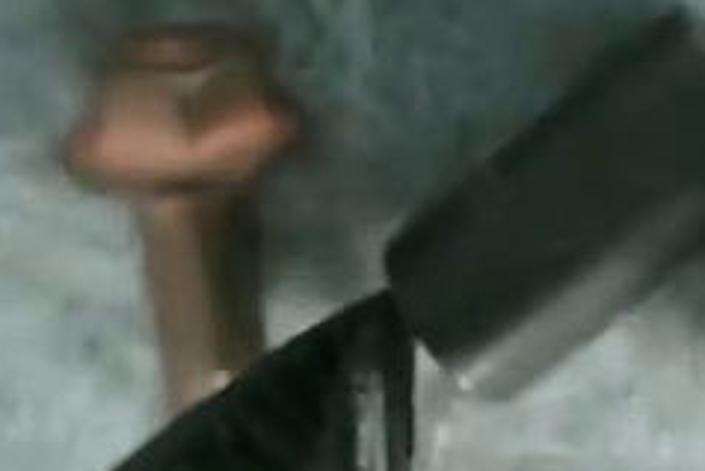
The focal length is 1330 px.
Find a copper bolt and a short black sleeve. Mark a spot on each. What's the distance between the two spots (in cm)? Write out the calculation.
Copper bolt: pixel (185, 173), depth ≈ 12.0 cm
Short black sleeve: pixel (587, 196), depth ≈ 11.2 cm
Difference across the image ≈ 3.6 cm
Depth difference = 12.0 - 11.2 = 0.8 cm
Distance = √(difference across the image² + depth difference²) = √(3.6² + 0.8²) = 3.7 cm
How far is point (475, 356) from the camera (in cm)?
11.4
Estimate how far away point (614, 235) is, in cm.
11.2
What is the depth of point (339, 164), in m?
0.121
